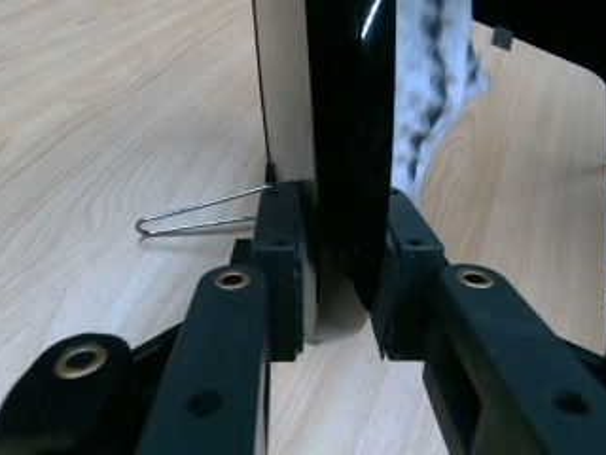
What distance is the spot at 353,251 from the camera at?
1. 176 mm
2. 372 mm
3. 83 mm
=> 3. 83 mm
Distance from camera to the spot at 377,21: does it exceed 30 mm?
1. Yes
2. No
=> 1. Yes
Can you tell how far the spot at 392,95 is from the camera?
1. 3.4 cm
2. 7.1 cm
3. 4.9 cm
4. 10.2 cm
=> 2. 7.1 cm
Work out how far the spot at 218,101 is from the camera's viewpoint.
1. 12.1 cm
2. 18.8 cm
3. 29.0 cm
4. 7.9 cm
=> 3. 29.0 cm
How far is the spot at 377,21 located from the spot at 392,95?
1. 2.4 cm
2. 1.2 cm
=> 2. 1.2 cm
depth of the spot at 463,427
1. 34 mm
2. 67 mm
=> 2. 67 mm
